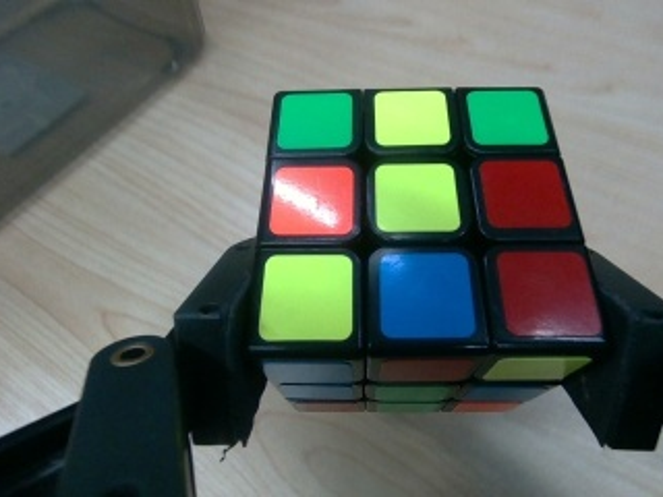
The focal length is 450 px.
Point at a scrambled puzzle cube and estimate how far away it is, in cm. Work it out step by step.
Pixel: (425, 208)
Opposite edges: (257, 249), (585, 249)
Span in pixels = 585 - 257 = 328 px
Actual span: about 5.6 cm
Distance = focal length * actual span / span in pixels = 450 * 5.6 / 328 = 7.7 cm
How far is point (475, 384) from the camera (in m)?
0.08
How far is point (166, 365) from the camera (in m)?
0.07
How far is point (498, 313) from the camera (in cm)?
7.1
